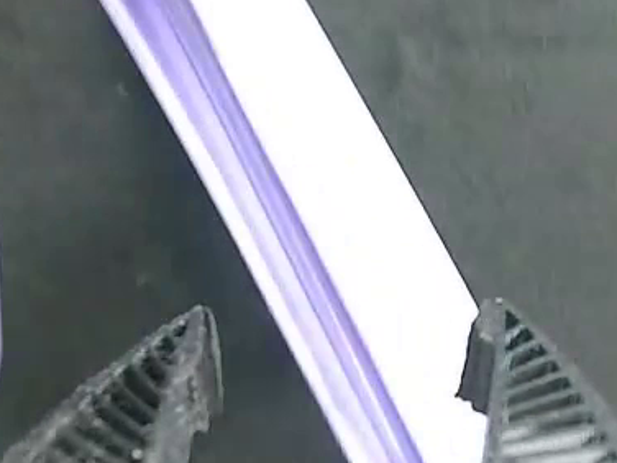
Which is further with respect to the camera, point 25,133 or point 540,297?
point 540,297

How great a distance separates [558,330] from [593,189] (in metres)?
0.060

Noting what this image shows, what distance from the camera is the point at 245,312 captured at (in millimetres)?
255

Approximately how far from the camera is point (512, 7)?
0.981 feet

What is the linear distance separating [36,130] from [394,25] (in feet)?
0.442

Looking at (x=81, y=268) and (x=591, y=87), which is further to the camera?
(x=591, y=87)

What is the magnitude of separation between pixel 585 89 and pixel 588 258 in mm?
69

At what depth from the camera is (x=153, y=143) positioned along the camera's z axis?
246 mm

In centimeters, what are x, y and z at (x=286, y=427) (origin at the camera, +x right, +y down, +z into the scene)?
(-0.8, 6.9, 26.0)

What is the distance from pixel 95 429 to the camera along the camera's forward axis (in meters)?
0.103

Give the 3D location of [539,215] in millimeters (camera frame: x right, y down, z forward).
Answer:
(92, -6, 301)

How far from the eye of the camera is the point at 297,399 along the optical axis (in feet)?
0.858

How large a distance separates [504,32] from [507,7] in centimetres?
1.0

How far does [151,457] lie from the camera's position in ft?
0.327

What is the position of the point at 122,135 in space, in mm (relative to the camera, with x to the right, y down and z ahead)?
(-61, -32, 243)

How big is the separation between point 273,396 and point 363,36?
0.440ft

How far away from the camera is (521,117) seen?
29.9 centimetres

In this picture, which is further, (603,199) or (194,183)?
(603,199)

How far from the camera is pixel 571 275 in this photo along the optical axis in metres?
0.306

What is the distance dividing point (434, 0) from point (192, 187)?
119mm

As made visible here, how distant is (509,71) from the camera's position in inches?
11.73
